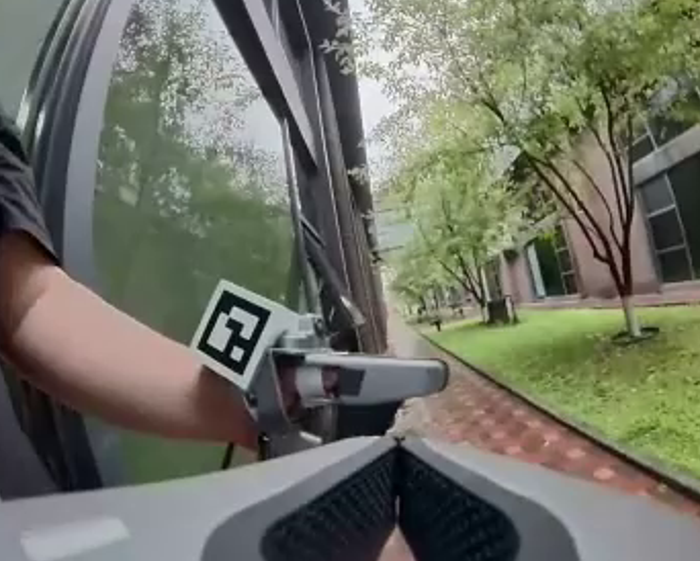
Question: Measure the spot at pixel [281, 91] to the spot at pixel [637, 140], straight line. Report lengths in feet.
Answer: About 25.0 ft.

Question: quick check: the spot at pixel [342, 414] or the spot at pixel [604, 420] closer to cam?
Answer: The spot at pixel [342, 414].

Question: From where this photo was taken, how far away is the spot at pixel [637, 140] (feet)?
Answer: About 15.7 ft.

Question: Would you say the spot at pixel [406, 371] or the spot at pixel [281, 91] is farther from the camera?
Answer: The spot at pixel [281, 91].

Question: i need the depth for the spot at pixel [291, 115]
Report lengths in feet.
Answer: About 7.1 ft.

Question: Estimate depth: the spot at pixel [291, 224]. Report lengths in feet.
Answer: About 6.7 ft.

